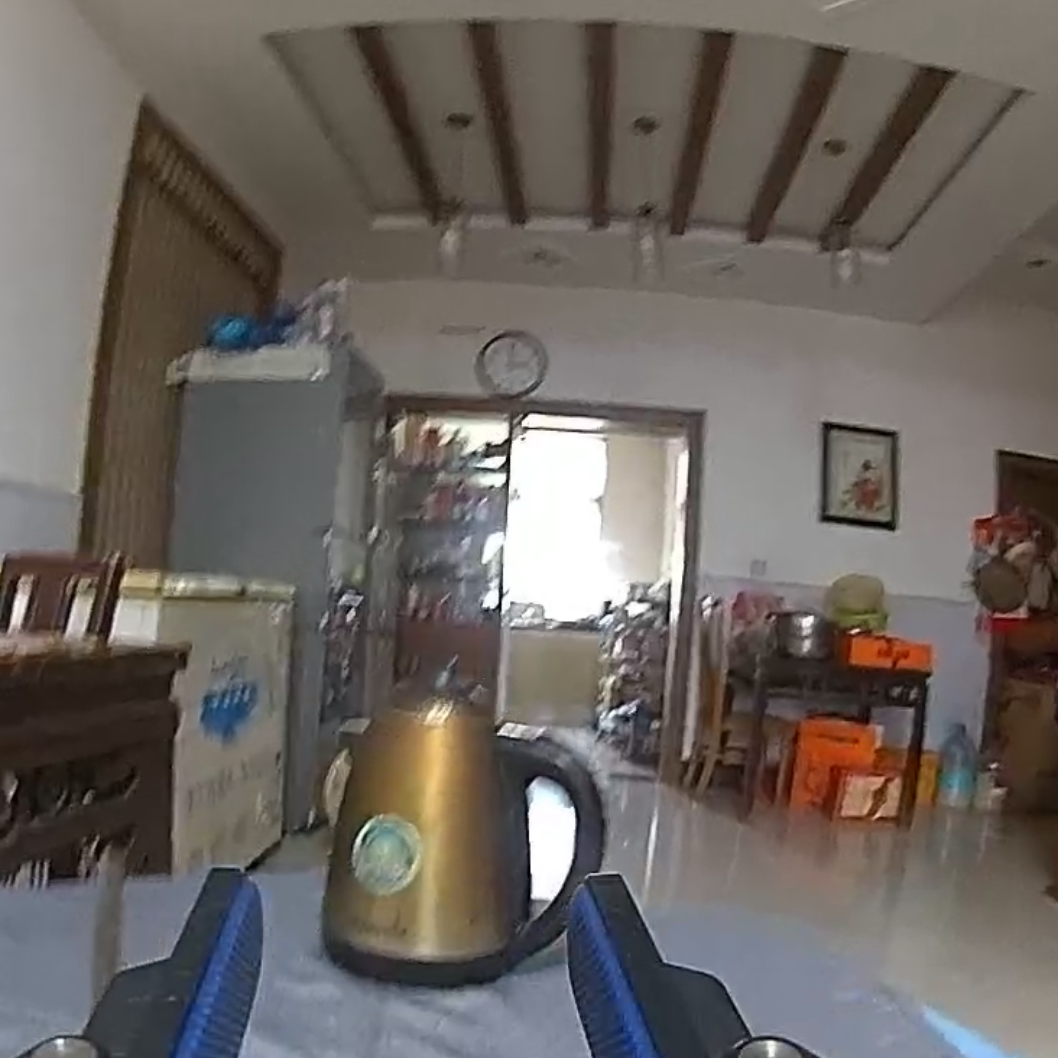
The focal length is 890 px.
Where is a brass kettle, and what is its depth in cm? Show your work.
Location: (434, 867)
Edge pixels: (333, 828), (598, 864)
Size in the image = sqrt((598 - 333)^2 + (864 - 828)^2) = 267 px
Actual size: about 19.3 cm
Distance = focal length * actual size / size in the image = 890 * 19.3 / 267 = 64.3 cm
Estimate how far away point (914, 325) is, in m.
4.154
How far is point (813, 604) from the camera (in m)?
4.372
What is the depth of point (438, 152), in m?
3.257
